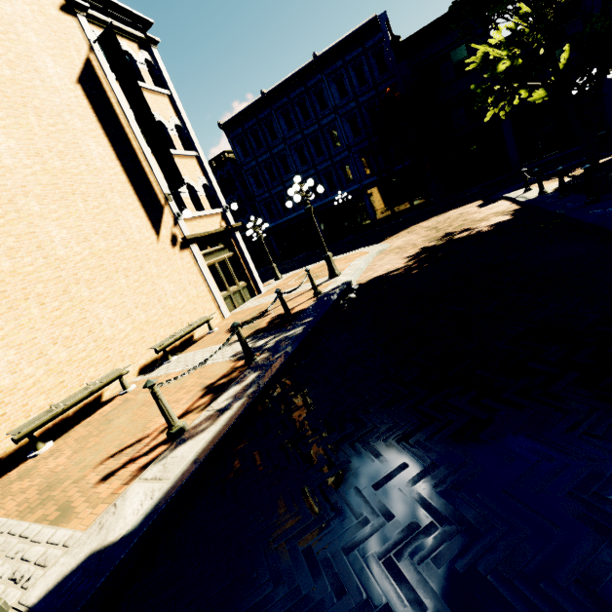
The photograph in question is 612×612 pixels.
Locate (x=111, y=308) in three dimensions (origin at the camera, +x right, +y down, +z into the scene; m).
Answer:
(-5.39, 0.07, 8.69)

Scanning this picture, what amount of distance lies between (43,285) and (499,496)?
9425 mm

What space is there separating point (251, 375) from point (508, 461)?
398 centimetres

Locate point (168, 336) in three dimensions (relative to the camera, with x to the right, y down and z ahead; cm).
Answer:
(-441, 98, 1001)

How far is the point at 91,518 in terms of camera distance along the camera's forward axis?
341cm

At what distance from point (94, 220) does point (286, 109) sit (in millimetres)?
22891

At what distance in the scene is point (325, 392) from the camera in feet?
13.8

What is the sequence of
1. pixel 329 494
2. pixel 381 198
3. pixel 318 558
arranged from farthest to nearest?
pixel 381 198 → pixel 329 494 → pixel 318 558

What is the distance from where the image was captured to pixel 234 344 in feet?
26.0

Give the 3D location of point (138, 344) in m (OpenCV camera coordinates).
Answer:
(-4.86, 1.12, 9.11)

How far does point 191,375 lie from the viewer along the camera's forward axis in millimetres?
6912

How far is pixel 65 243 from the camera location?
319 inches

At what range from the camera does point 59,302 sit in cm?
766

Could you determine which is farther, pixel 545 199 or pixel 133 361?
pixel 545 199

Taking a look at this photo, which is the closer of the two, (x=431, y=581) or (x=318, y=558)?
(x=431, y=581)

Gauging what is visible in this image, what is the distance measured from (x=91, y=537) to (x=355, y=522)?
106 inches

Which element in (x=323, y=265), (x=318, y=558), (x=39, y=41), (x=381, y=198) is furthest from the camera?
(x=381, y=198)

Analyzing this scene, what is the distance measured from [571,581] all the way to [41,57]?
14040 millimetres

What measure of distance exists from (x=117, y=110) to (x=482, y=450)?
13541mm

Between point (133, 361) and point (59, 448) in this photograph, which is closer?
point (59, 448)

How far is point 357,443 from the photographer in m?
3.03

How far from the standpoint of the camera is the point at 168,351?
32.4 ft

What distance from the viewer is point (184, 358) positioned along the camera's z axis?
8664mm
